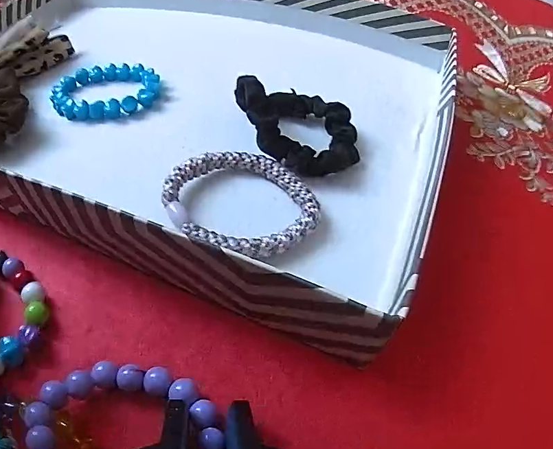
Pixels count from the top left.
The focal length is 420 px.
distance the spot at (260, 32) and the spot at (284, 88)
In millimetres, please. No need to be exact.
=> 78
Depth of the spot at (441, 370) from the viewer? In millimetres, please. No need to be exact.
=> 138
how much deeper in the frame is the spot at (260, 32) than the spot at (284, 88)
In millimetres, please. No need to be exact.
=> 48
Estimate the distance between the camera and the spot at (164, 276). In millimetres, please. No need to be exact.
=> 144
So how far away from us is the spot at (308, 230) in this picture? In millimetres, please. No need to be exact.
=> 161
